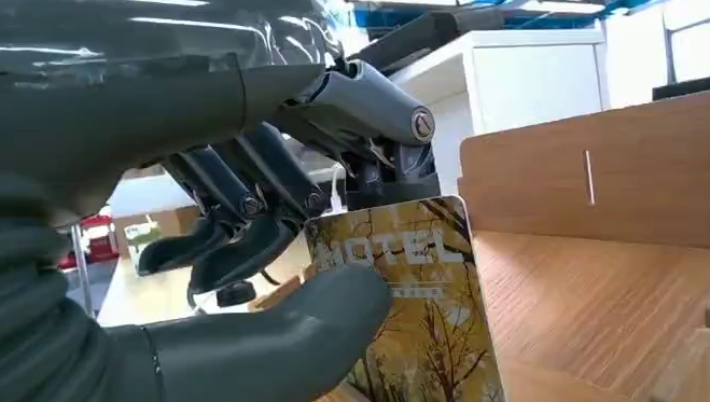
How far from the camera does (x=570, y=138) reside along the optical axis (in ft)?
0.750

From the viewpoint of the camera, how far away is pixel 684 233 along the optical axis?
0.601 ft

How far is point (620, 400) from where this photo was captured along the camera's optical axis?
0.138 meters

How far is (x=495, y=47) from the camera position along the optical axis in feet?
1.558

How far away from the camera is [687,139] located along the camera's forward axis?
17.7cm

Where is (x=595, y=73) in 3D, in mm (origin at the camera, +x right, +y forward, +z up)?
(286, 533, 152)

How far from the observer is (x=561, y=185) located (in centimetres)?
23.8

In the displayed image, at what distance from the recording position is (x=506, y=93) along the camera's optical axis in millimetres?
482

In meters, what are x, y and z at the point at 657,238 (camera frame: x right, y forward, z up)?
(0.135, 0.194, -0.017)

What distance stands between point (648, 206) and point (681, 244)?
0.84 inches

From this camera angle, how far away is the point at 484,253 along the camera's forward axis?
0.273 m

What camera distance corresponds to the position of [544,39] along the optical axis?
501mm

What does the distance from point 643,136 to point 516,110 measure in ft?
1.005

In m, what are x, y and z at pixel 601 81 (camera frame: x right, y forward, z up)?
(0.297, 0.538, 0.144)
